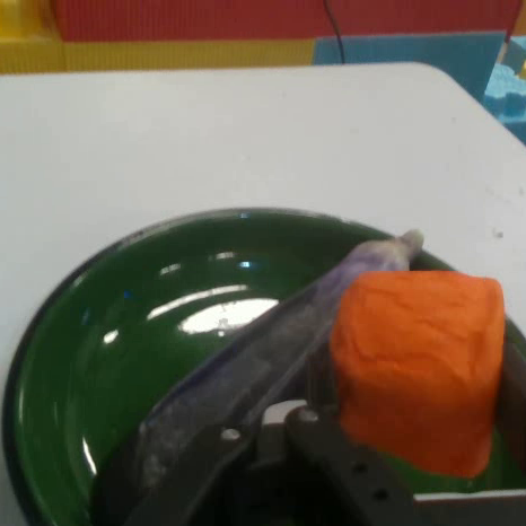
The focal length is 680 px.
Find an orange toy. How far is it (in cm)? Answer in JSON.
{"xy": [420, 366], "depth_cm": 16.3}
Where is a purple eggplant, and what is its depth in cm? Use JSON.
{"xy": [253, 361], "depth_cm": 27.0}
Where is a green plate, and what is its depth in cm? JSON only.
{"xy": [50, 373], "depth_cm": 27.6}
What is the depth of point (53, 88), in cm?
48.7
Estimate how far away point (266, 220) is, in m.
0.357
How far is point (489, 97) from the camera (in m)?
1.099
